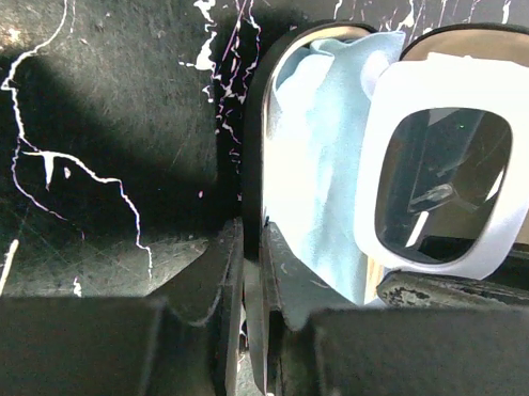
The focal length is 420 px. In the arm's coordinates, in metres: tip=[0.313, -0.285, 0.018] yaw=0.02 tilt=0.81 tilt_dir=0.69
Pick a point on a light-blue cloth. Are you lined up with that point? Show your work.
Light-blue cloth: at (320, 106)
Where the gripper would land if lowered vertically: (237, 222)
Offset right in the image ≈ 0.009 m
Offset up in the image ≈ 0.048 m
Image right, in the arm's axes = (cos(yaw), sin(yaw)) = (cos(0.02), sin(0.02)) = (1.000, 0.020)
Image up, in the arm's axes = (-sin(yaw), cos(yaw)) = (-0.020, 1.000)
Move = offset right × image right + offset up × image up = 0.009 × (1.000, 0.020) + 0.048 × (-0.020, 1.000) = (0.008, 0.048) m
New position = tip + move = (0.313, -0.285) + (0.008, 0.048) = (0.321, -0.237) m
Length of the move = √(0.008² + 0.048²) = 0.049 m
Lined up (within 0.02 m)? 0.049 ≥ 0.02, so no
